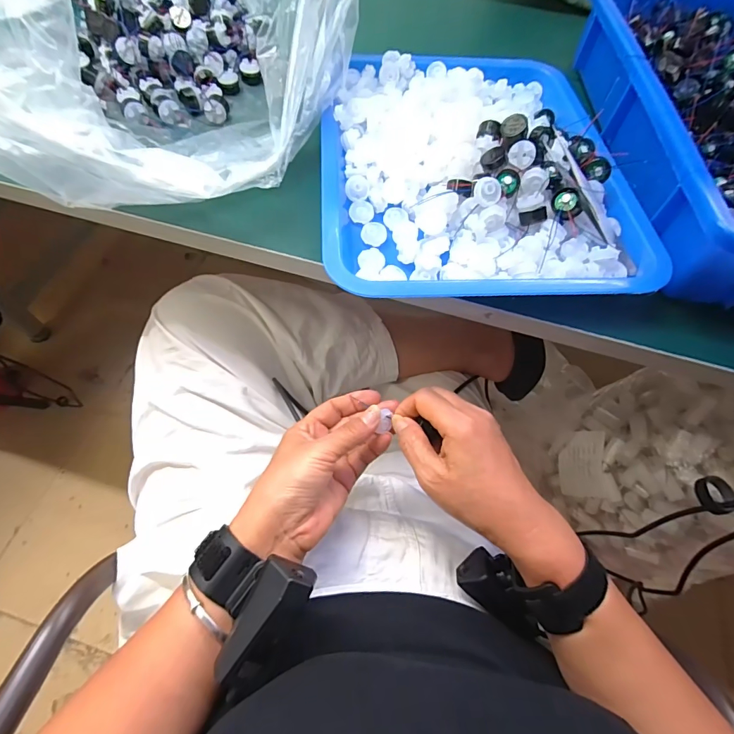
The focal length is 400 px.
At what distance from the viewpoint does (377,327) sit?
499mm

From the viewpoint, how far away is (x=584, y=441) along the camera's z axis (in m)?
0.61

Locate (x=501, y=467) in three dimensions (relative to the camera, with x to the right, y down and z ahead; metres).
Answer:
(0.093, 0.070, 0.280)

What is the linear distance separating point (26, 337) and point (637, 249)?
53.65 inches

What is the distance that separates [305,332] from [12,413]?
0.96 m

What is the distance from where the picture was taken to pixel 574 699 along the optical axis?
0.754 feet

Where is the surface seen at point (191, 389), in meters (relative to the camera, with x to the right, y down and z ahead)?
(-0.177, 0.023, 0.406)

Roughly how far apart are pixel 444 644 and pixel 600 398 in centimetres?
50.6

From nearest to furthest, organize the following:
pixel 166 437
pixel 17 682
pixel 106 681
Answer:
1. pixel 106 681
2. pixel 17 682
3. pixel 166 437

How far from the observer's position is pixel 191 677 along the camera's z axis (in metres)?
0.24

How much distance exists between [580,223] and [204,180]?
11.69 inches

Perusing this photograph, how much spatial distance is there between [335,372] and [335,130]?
0.25 m

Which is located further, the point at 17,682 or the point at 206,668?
the point at 17,682

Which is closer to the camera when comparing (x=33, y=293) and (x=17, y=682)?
(x=17, y=682)

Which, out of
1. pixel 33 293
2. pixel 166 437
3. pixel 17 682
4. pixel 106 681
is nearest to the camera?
pixel 106 681

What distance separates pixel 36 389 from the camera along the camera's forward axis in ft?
3.23

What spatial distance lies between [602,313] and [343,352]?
0.894 feet

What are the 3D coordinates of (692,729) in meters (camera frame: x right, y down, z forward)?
(0.198, 0.220, 0.246)

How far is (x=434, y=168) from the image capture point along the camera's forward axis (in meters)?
0.35

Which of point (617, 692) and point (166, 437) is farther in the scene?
point (166, 437)

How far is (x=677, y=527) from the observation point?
0.52 metres

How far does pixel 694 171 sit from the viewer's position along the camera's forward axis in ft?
0.94

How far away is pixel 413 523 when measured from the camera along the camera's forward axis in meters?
0.38
